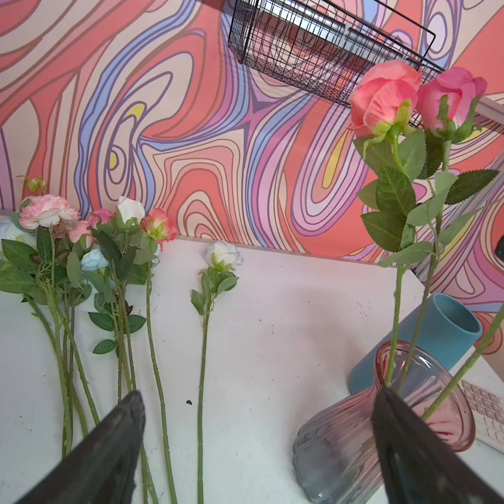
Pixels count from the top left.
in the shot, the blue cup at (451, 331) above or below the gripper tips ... above
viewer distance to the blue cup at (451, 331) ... 14 inches
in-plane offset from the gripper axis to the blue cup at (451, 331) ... 10 inches to the right; 7 inches down
